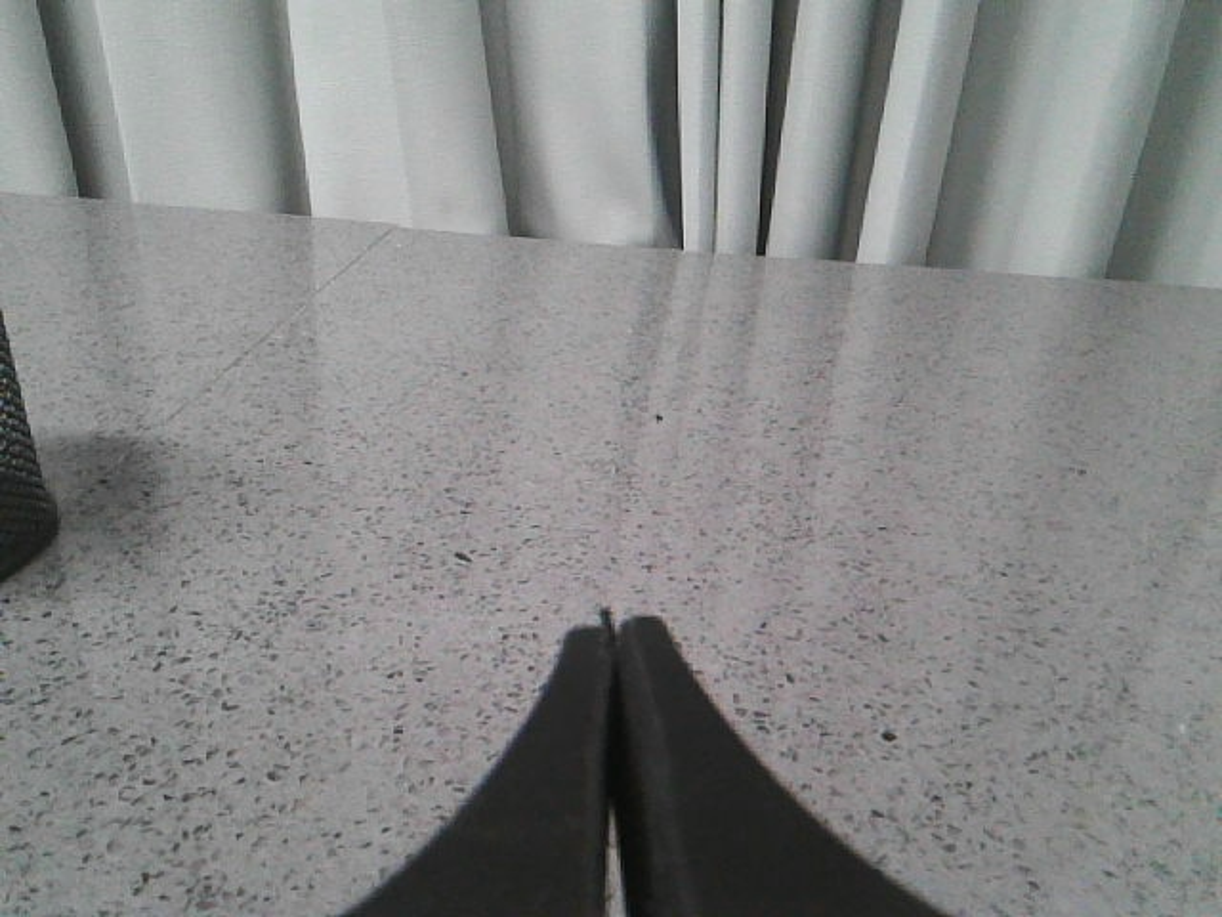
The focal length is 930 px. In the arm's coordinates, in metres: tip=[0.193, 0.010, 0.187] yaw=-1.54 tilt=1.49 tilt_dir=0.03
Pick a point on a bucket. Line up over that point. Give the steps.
Bucket: at (16, 469)
Going straight down, the gripper lands: below the image
Offset right in the image ≈ -0.164 m
Offset up in the image ≈ 0.141 m
Image right, in the arm's axes = (cos(yaw), sin(yaw)) = (cos(-1.54), sin(-1.54)) = (0.031, -1.000)
Image up, in the arm's axes = (-sin(yaw), cos(yaw)) = (1.000, 0.031)
Move = offset right · image right + offset up · image up = -0.164 · (0.031, -1.000) + 0.141 · (1.000, 0.031) = (0.136, 0.168) m
Goal = tip + move = (0.193, 0.010) + (0.136, 0.168) = (0.329, 0.178) m
Distance to move = √(0.136² + 0.168²) = 0.216 m
Lined up before the move (within 0.02 m)? 0.216 ≥ 0.02, so no
